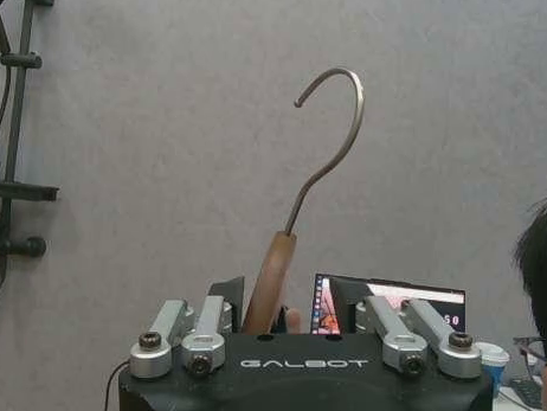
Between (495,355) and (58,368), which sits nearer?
(495,355)

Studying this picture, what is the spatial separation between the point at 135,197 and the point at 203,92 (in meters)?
0.335

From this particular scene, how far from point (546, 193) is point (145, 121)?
1056 millimetres

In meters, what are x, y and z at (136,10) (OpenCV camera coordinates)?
(-0.375, -0.538, 1.077)

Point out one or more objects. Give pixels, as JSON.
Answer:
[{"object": "wooden hanger", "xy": [269, 283]}]

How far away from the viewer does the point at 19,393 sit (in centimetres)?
116.5

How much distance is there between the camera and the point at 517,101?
3.375ft

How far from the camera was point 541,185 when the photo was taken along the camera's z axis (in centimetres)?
103.6

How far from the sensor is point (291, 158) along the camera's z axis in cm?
107.1

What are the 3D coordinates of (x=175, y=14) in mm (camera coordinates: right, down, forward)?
(-265, -520, 1070)

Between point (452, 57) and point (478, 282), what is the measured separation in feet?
1.899

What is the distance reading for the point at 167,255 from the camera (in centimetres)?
111.0

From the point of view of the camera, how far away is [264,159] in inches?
42.37

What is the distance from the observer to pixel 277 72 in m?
1.061

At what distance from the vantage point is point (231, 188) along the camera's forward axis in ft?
3.567

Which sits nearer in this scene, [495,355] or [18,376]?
[495,355]

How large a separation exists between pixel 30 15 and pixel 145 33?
1.022ft
